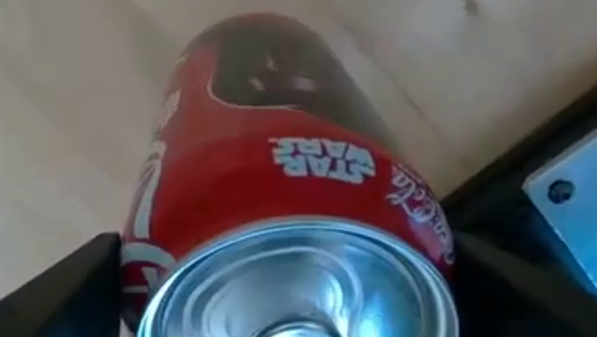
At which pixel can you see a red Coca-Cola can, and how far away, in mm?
(272,202), 80 mm

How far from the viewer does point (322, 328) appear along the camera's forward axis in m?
0.09

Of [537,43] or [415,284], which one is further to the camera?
[537,43]

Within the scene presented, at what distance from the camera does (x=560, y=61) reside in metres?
0.20

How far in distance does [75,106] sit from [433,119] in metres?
0.13

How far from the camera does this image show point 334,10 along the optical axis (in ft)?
0.59

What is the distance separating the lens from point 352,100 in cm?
11.3

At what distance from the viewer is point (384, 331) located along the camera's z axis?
9.0 cm

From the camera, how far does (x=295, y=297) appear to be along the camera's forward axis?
0.279ft

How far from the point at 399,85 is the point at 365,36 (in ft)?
0.07

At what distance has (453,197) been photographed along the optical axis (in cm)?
21.4

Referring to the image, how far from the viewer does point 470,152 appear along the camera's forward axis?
211 mm

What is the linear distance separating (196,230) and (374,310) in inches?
1.28

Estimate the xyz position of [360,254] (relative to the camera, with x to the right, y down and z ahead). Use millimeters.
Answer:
(10, 14, 85)

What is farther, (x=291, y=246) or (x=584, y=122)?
(x=584, y=122)

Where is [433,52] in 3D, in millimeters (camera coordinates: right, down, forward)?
(47, -41, 192)

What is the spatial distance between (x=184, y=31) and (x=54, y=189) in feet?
0.27
